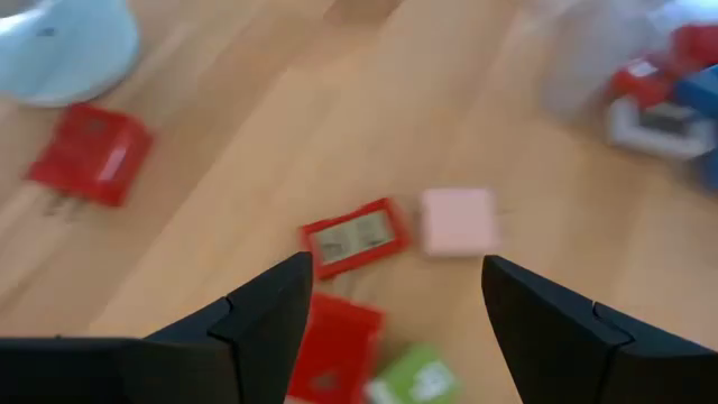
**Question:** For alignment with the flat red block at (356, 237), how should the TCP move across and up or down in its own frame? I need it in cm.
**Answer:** It's 1.4 cm to the left and 4.1 cm down in the gripper's frame.

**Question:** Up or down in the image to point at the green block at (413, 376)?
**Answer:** Move the hand down.

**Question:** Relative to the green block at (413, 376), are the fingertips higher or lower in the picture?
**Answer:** In the picture, the fingertips appear higher than the green block at (413, 376).

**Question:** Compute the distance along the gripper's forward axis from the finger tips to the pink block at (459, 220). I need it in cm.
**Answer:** 11.1 cm ahead.

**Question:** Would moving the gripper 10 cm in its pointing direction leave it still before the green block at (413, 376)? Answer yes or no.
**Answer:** No

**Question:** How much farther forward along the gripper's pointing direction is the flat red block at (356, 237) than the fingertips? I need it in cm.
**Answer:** 11.2 cm along the approach axis.

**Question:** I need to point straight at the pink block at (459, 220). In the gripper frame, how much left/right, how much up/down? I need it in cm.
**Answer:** To center the pink block at (459, 220) on the tool axis, the gripper moves 4.9 cm to the right and 3.0 cm down.

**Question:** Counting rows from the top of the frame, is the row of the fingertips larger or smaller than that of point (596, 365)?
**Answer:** The row number is smaller for the fingertips.

